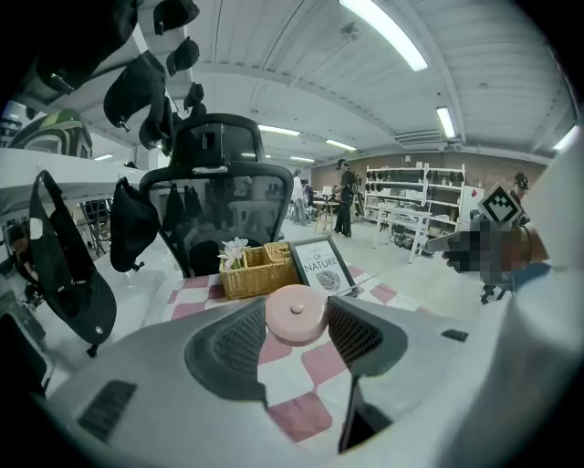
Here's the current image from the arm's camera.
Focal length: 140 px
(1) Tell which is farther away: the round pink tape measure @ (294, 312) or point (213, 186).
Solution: point (213, 186)
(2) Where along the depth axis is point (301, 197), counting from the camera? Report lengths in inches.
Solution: 139.0 in
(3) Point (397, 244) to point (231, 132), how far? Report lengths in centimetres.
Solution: 317.7 cm
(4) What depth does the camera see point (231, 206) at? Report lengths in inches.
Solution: 16.1 in
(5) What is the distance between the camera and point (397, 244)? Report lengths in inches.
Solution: 95.6 in
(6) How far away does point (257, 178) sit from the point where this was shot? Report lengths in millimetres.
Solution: 400 mm
